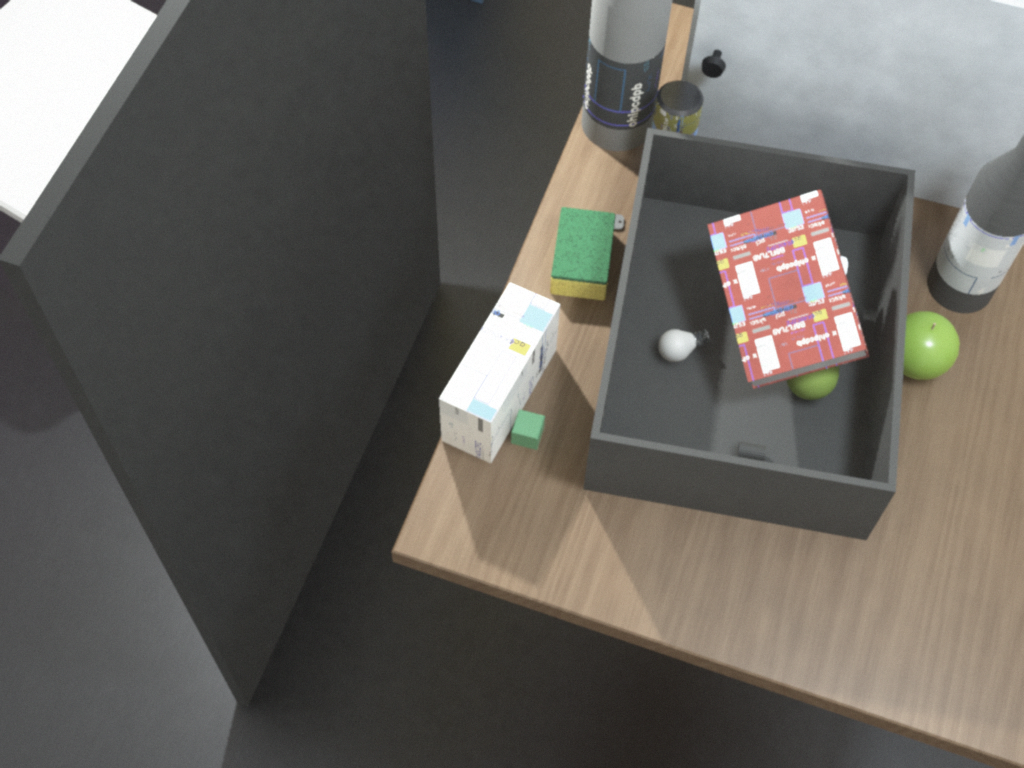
- est. distance pixel (862,42) to the cube @ (527,429): 2 feet
- Euclidean distance pixel (427,367) to the box @ (499,372): 4 feet
- depth to pixel (862,42): 5 feet
